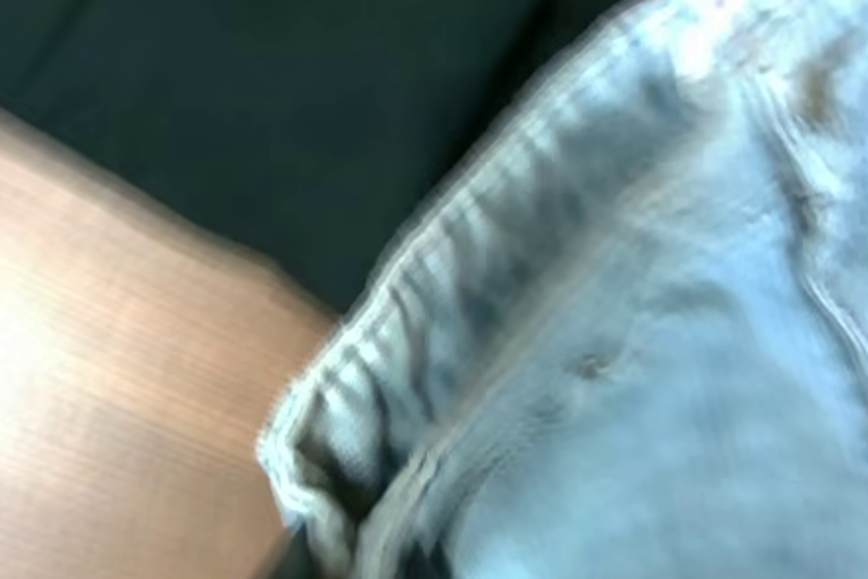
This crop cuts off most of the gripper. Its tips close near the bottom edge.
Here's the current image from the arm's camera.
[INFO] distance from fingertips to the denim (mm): 132
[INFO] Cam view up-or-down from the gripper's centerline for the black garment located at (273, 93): up
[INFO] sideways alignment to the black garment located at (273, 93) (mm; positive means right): -20
